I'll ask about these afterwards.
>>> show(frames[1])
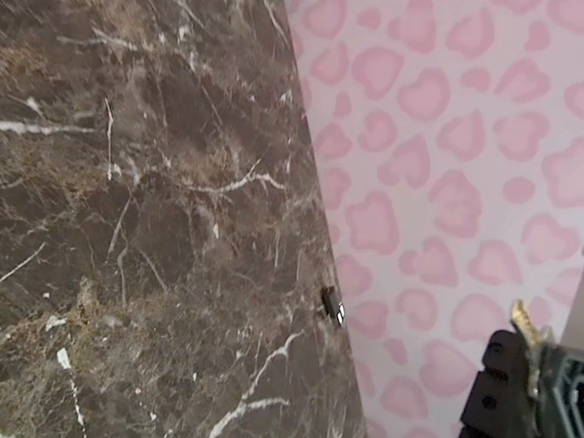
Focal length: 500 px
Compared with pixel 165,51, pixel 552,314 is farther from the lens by 267 mm.
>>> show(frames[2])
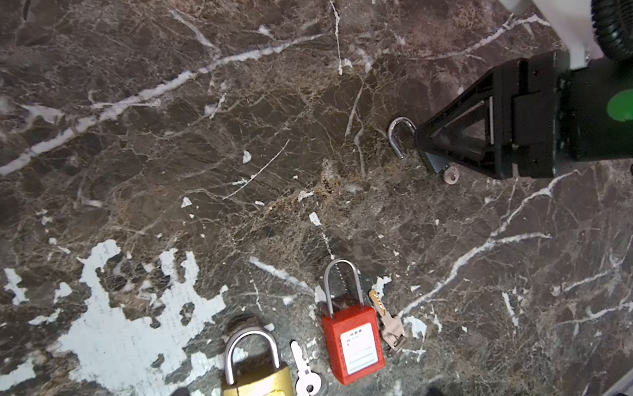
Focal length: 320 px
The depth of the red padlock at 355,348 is 237 mm.
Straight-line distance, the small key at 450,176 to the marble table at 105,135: 282 mm.
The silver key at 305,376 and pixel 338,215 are 121 mm apart.
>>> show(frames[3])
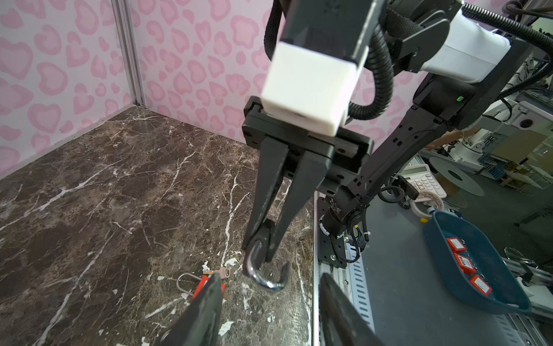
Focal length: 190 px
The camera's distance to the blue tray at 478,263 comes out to 564 mm.
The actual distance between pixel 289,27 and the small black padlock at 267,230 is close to 110 mm.
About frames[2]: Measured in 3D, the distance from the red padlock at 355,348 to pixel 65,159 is 228 mm.
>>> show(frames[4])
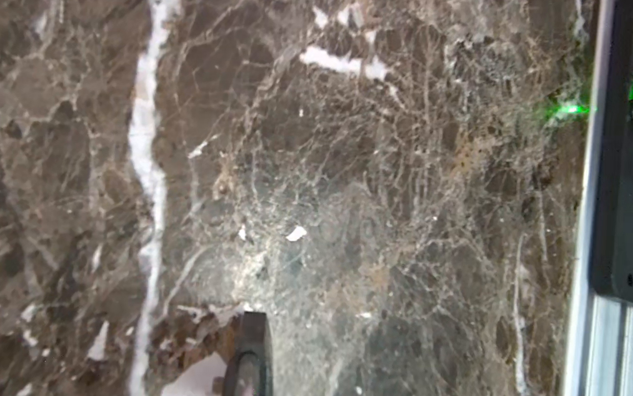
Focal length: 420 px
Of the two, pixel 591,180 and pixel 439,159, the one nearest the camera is pixel 439,159.
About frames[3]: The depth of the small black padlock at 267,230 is 137 mm.
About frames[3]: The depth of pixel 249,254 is 124 mm.
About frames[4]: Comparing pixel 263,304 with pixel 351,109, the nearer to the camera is pixel 263,304.
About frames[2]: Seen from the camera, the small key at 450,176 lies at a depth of 310 mm.
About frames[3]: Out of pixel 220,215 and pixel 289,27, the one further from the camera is pixel 220,215.
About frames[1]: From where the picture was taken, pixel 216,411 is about 388 mm away.
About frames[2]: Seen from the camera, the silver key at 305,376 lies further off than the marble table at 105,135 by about 37 mm.
